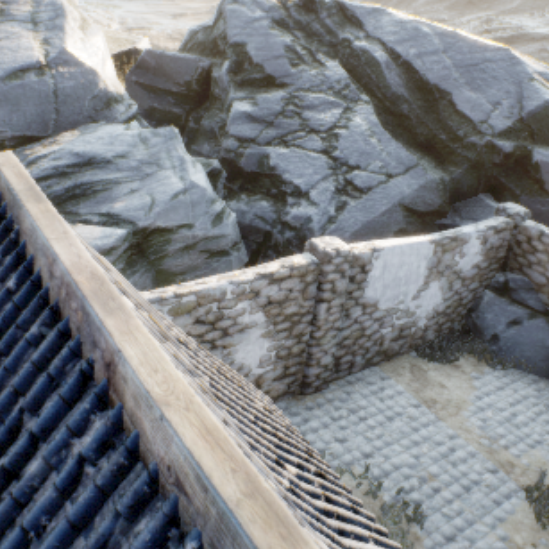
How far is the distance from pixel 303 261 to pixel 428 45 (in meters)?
11.1

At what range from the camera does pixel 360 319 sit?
38.9 ft

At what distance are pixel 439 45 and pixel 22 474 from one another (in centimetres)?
1810

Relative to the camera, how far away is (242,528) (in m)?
1.82

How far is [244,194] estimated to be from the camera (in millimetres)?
15774

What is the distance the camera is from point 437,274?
1273 cm

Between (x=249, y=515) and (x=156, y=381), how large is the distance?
75cm

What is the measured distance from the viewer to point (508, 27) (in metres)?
45.5

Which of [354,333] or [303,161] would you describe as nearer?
[354,333]

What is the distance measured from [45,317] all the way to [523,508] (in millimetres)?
9272

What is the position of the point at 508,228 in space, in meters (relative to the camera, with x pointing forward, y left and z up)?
(13.53, -5.83, 1.16)

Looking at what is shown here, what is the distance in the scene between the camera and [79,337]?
9.83 ft

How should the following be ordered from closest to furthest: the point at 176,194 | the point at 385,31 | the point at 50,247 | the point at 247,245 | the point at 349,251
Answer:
the point at 50,247 < the point at 349,251 < the point at 176,194 < the point at 247,245 < the point at 385,31

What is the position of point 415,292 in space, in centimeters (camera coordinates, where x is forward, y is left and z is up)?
(1257, -320, -38)

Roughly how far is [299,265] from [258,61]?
998cm

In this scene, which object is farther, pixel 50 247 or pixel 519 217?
pixel 519 217

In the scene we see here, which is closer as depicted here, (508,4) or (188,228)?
(188,228)

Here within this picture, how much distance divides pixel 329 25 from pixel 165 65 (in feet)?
19.0

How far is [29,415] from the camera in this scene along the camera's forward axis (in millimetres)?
3003

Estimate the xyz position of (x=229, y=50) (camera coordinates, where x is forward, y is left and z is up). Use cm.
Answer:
(1818, 136, 721)

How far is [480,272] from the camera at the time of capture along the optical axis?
13.7 m

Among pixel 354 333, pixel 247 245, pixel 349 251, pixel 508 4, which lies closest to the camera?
pixel 349 251

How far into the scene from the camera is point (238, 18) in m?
18.9
